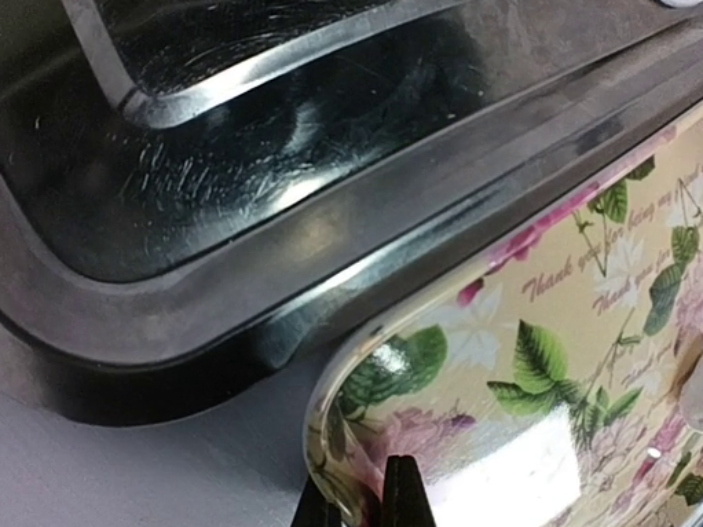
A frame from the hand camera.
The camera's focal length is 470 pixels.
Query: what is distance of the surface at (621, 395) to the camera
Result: About 13 cm.
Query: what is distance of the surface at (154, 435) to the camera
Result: About 8 cm.
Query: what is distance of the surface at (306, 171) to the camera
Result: About 8 cm.
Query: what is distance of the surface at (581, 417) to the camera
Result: About 12 cm.
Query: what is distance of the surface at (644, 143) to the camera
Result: About 10 cm.
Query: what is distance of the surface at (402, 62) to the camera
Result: About 8 cm.
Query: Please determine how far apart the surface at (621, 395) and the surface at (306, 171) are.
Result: approx 12 cm
